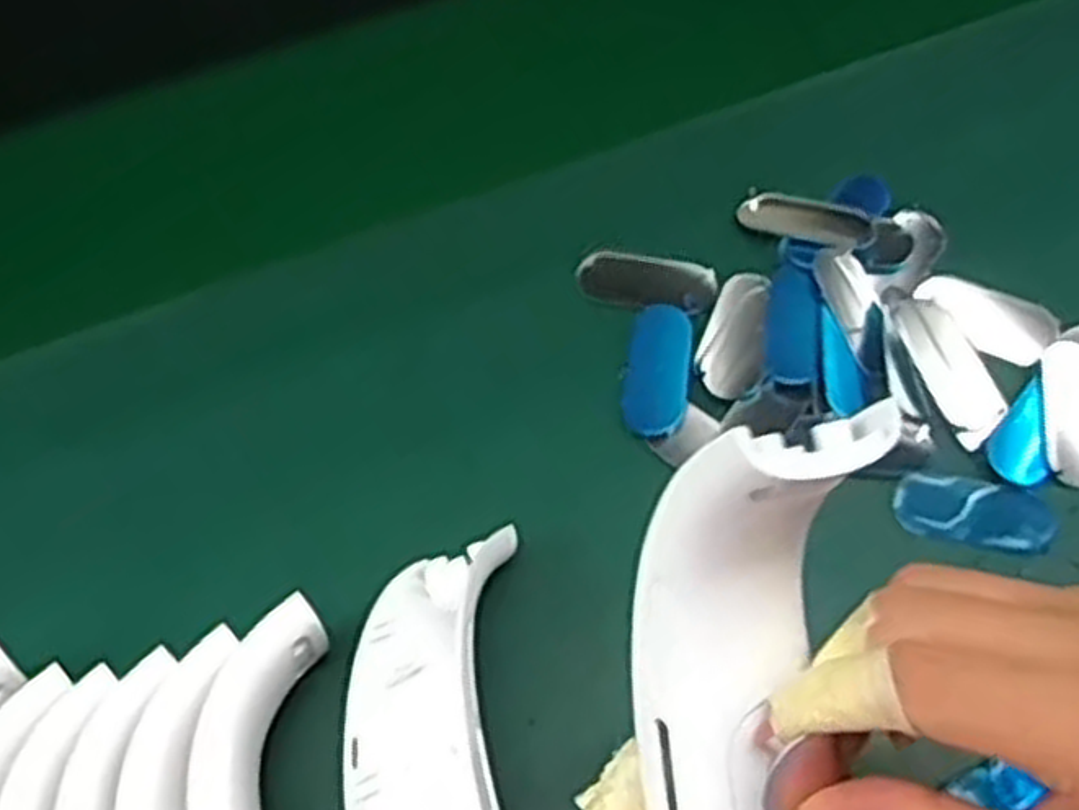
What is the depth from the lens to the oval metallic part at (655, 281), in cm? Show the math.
Opposite edges: (574, 272), (718, 292)
True span across the line of sight ~ 6.1 cm
Apparent span = sqrt((718 - 574)**2 + (292 - 272)**2) = 145 px
Focal length ~ 1170 px
Distance from the camera = focal length * true span / apparent span = 1170 * 6.1 / 145 = 49.2 cm
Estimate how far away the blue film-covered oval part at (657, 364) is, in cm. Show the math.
Opposite edges: (660, 304), (652, 441)
True span across the line of sight ~ 5.5 cm
Apparent span = sqrt((660 - 652)**2 + (441 - 304)**2) = 137 px
Distance from the camera = focal length * true span / apparent span = 1170 * 5.5 / 137 = 47.0 cm
